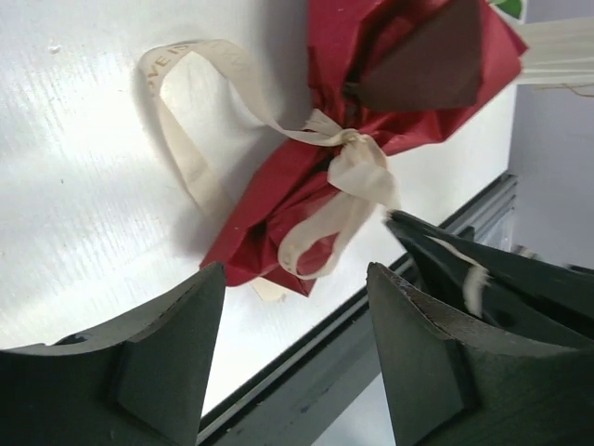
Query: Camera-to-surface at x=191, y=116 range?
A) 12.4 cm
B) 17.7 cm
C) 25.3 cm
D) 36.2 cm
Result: C)
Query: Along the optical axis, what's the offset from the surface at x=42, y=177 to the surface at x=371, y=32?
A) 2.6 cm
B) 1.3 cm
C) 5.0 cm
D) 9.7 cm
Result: C)
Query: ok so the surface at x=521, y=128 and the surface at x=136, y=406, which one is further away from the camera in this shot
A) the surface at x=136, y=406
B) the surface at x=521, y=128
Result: B)
